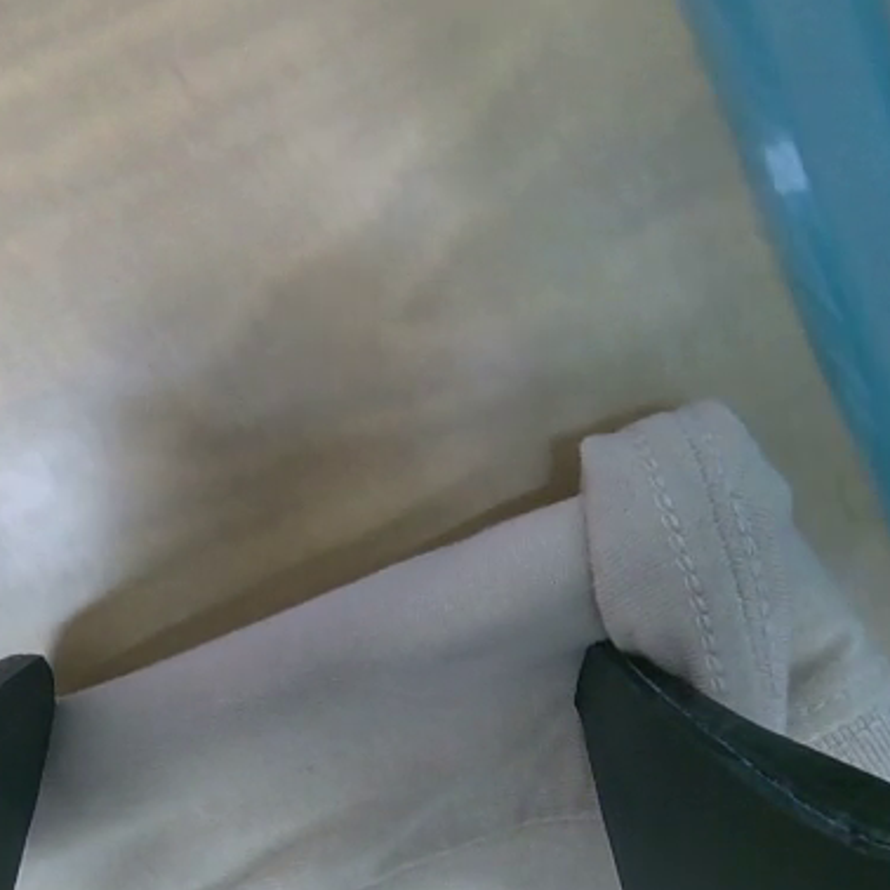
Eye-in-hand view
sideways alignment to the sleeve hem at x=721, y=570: Right by 6 cm
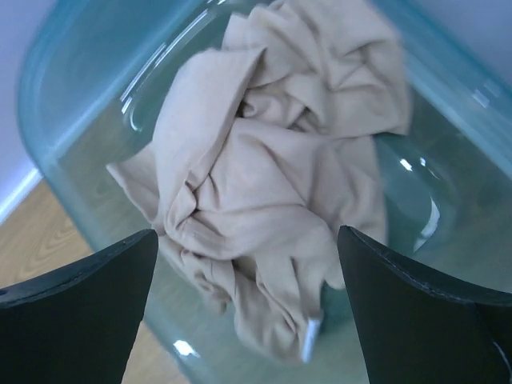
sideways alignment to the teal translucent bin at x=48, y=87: Left by 16 cm
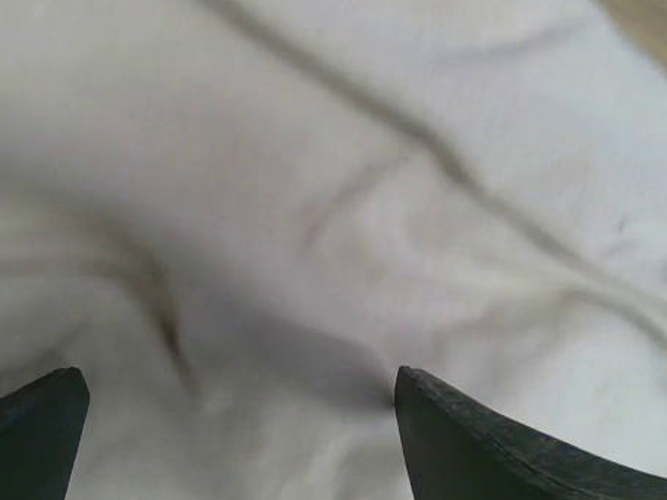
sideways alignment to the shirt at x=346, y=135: Right by 3 cm
